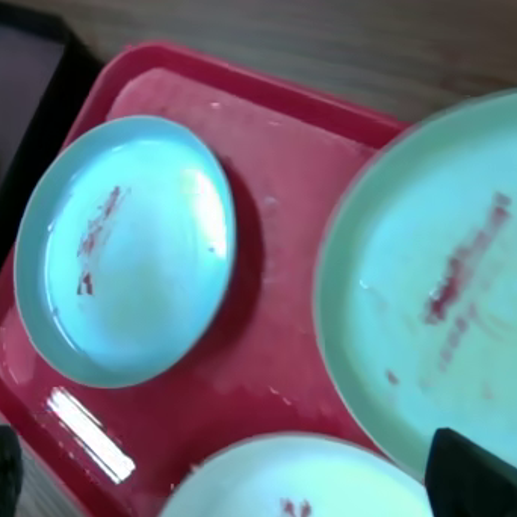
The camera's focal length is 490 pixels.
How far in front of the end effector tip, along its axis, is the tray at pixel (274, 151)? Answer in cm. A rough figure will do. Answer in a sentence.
Along where the gripper points, the separation between its tips and the tray at pixel (274, 151) is 24 centimeters.
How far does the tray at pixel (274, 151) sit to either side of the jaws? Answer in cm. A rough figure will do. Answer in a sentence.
To be in line with the tray at pixel (274, 151), the fingertips should slide 3 centimeters to the right.
